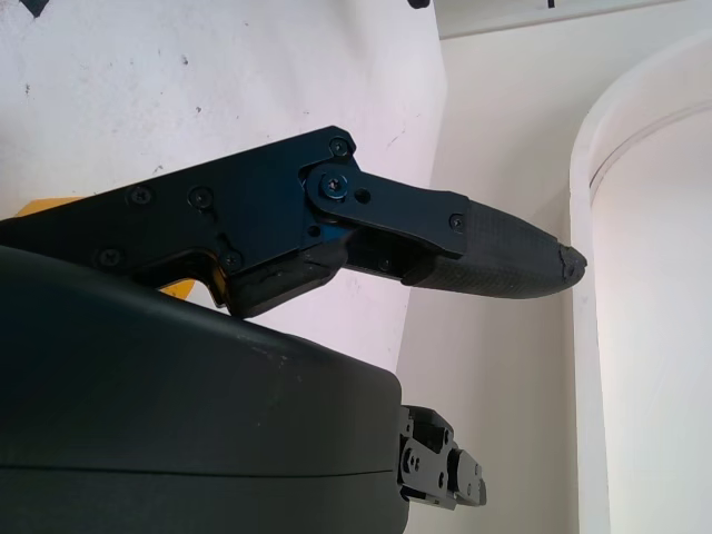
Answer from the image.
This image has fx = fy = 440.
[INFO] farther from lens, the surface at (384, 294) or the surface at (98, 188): surface at (384, 294)
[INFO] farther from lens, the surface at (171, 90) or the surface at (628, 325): surface at (628, 325)
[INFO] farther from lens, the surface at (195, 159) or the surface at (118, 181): surface at (195, 159)
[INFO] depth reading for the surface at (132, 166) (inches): 8.4
